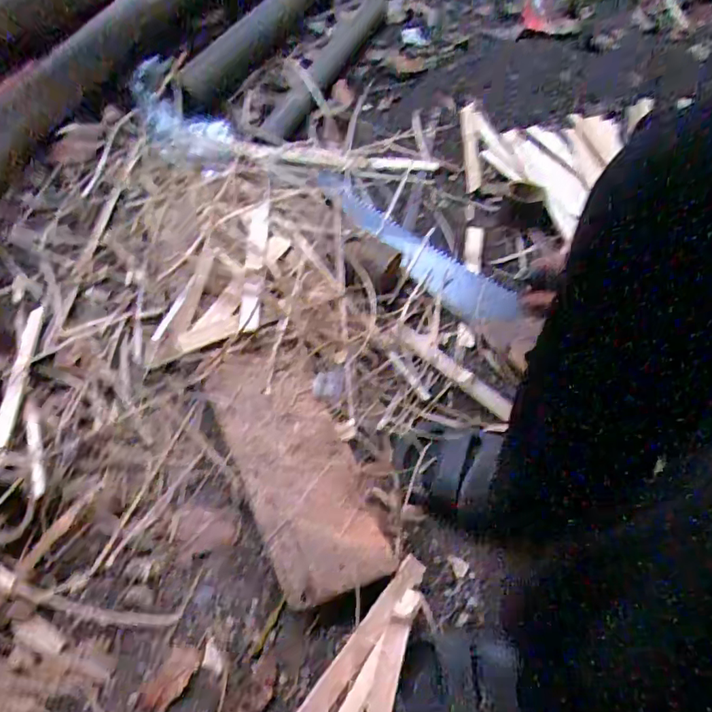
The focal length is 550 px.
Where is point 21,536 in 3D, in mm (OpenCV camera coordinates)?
(-337, 182, 558)

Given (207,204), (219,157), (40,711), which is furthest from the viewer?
(219,157)

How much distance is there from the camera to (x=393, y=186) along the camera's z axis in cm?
91.4

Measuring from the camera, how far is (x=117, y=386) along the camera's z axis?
2.228 ft

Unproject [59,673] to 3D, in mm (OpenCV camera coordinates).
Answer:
(-281, 301, 526)

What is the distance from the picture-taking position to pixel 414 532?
0.630 metres

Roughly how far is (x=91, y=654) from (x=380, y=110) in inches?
37.28

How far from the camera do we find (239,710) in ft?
1.729

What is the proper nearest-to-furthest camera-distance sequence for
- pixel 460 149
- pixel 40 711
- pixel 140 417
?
pixel 40 711
pixel 140 417
pixel 460 149

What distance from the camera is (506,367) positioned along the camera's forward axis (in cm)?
73.7

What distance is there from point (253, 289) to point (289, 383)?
0.126 m

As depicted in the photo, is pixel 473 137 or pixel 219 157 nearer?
pixel 219 157

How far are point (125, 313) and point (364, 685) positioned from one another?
51.8 centimetres

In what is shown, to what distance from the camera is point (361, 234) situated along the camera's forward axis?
0.773m

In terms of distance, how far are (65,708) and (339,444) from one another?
360 millimetres

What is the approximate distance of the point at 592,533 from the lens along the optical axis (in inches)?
24.33

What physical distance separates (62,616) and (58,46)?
2.880 ft

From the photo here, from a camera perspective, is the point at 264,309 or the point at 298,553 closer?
the point at 298,553

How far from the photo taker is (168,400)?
2.185 feet

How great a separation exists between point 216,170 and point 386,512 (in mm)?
581

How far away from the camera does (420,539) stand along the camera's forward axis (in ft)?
2.064

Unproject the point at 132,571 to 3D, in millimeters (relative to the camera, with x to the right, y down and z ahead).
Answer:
(-232, 223, 573)

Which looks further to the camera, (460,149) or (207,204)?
(460,149)
